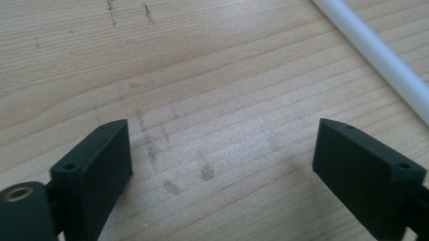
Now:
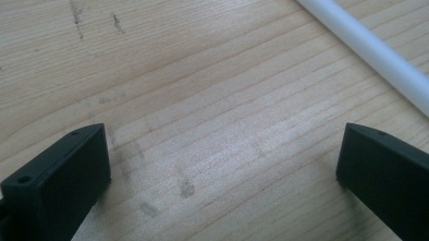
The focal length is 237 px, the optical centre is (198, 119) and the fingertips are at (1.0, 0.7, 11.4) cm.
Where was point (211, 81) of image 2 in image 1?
[235, 77]
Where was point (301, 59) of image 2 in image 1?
[318, 65]
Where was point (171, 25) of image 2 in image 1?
[199, 21]
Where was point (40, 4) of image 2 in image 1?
out of view
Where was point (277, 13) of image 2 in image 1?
[299, 20]
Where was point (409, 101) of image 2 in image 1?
[415, 112]
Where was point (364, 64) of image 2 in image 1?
[377, 75]
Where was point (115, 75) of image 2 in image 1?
[145, 63]
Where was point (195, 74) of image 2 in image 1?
[220, 69]
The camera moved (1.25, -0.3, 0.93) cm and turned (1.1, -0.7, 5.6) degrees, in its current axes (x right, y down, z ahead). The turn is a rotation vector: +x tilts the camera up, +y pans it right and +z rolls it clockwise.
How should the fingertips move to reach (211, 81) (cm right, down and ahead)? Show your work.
Match in image 1: (235, 77)
Lens distortion: small
Without the rotation = (235, 77) rotated by (-1.1, 0.7, -5.6) degrees = (234, 78)
Shift in x = 234 − 211 = 23 px
Pixels from centre = 234 − 198 = 36 px
Depth = (focal length × move right − pixels from centre × move ahead) / shift = (237 × 1.25 − 36 × 0.93) / 23 = (296.25 − 33.48) / 23 = 262.77 / 23 = 11.4 cm
Right of the camera = (x − centre x) × depth / focal length = (211 − 198) × 11.4 / 237 = 0.6 cm
Down from the camera = (y − centre y) × depth / focal length = (81 − 119) × 11.4 / 237 = -1.8 cm
From the fingertips = (right, down, depth) − fingertips = (0.6, -1.8, 11.4) − (1.0, 0.7, 11.4) = (-0.4, -2.5, 0.0) cm
Would the fingertips close on that exact spot? no
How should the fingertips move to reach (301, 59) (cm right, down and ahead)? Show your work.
Match in image 1: (318, 65)
Lens distortion: small
Without the rotation = (318, 65) rotated by (-1.1, 0.7, -5.6) degrees = (315, 58)
Shift in x = 315 − 301 = 14 px
Pixels from centre = 315 − 198 = 117 px
Depth = (focal length × move right − pixels from centre × move ahead) / shift = (237 × 1.25 − 117 × 0.93) / 14 = (296.25 − 108.81) / 14 = 187.44 / 14 = 13.4 cm
Right of the camera = (x − centre x) × depth / focal length = (301 − 198) × 13.4 / 237 = 5.8 cm
Down from the camera = (y − centre y) × depth / focal length = (59 − 119) × 13.4 / 237 = -3.4 cm
From the fingertips = (right, down, depth) − fingertips = (5.8, -3.4, 13.4) − (1.0, 0.7, 11.4) = (4.8, -4.1, 2.0) cm
Would the fingertips close on that exact spot? no
